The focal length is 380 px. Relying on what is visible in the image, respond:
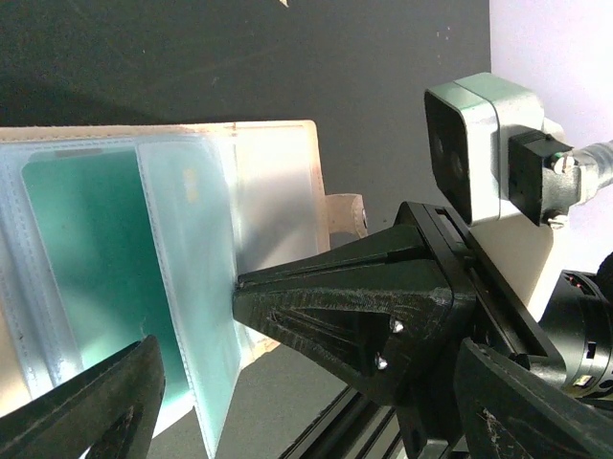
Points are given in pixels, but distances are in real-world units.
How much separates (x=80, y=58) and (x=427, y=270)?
0.428ft

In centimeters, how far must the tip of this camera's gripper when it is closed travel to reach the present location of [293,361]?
10.6

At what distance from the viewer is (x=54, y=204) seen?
10.2cm

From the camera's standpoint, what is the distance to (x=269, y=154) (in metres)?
0.171

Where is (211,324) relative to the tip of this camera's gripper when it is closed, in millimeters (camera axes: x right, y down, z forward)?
(-34, -1, 33)

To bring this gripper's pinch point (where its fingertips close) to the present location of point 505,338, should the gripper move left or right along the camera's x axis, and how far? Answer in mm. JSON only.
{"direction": "right", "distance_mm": 61}

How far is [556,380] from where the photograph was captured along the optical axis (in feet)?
0.352

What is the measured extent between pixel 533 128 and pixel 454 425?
0.099 m

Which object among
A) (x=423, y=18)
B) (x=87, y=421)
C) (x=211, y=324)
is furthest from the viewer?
(x=423, y=18)

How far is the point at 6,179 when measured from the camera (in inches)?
3.73

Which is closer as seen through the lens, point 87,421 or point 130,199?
point 87,421

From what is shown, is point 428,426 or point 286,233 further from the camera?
point 286,233

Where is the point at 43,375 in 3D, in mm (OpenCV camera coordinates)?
(-74, 40, 104)

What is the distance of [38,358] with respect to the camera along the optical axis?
0.103m

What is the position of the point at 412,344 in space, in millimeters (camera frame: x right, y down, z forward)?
(37, 40, 133)

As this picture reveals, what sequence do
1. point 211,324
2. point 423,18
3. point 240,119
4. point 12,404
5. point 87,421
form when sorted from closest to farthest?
point 87,421 < point 12,404 < point 211,324 < point 240,119 < point 423,18

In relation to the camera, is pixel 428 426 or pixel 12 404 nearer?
pixel 12 404

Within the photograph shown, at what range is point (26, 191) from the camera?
3.85 inches

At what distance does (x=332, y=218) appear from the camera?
0.681 ft

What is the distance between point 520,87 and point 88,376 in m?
0.132

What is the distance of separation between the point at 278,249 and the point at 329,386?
0.333 ft

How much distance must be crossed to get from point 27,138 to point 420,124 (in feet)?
0.975

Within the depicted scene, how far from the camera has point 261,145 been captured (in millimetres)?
167

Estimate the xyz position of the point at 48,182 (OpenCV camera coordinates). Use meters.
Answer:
(-0.071, -0.014, 0.101)

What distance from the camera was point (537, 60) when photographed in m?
0.581

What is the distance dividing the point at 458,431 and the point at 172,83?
15.8 centimetres

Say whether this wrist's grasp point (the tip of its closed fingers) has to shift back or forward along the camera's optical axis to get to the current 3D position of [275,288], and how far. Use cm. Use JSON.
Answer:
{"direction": "forward", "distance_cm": 4.6}
